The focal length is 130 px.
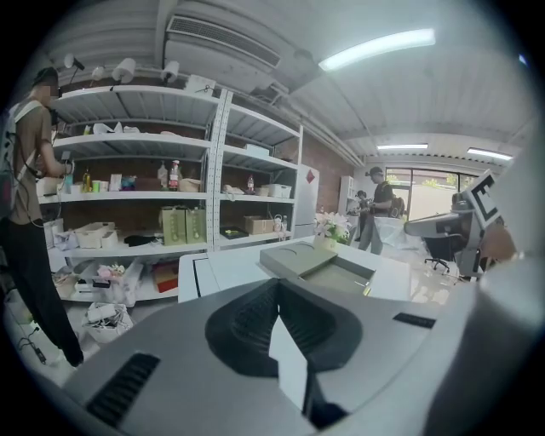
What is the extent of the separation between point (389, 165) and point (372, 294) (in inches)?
212.41

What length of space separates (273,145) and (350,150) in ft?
7.68

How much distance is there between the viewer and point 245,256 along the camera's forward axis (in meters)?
0.49

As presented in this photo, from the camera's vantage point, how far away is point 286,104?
1602mm

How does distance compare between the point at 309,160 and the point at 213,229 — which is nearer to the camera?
the point at 213,229

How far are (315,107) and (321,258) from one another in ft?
9.29

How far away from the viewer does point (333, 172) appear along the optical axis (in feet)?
10.70

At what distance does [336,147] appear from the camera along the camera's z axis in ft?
9.32

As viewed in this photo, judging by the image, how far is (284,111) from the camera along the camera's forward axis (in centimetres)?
171.2

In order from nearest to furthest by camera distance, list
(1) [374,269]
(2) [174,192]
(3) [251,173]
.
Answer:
(1) [374,269]
(2) [174,192]
(3) [251,173]

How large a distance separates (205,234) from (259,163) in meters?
0.98

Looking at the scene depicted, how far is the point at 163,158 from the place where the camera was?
3.490 feet

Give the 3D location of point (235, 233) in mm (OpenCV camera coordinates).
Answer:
(-399, 161, 1273)

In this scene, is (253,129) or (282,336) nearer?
(282,336)

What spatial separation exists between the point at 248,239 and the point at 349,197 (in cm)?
341.8

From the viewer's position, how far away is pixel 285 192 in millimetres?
1472

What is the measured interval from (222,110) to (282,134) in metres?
0.83

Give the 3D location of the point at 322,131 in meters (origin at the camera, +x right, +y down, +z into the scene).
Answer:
(0.983, -1.791, 2.279)

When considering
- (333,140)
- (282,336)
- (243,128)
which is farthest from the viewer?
(333,140)

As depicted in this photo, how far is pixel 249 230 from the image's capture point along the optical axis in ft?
4.61

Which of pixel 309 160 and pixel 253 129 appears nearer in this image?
pixel 253 129

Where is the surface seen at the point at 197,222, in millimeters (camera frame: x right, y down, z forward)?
(-641, 39, 971)

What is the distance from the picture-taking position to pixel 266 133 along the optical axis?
1.48 m
